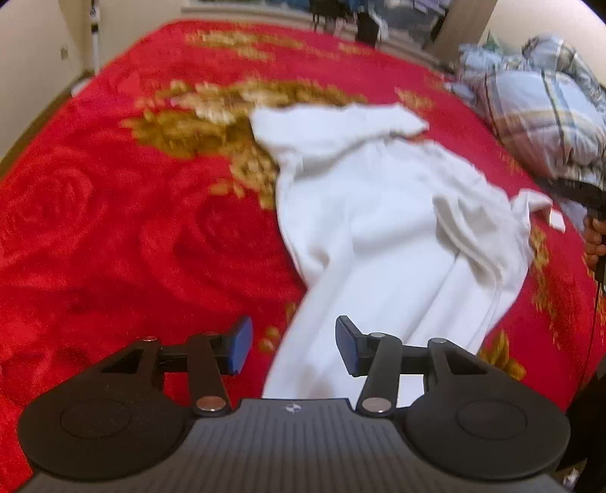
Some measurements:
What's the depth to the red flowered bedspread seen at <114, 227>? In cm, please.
24
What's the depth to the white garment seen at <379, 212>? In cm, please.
32
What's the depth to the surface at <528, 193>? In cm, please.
51
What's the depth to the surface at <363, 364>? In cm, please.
10
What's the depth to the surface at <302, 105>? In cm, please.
50
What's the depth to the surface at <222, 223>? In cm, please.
28
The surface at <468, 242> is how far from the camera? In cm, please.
28
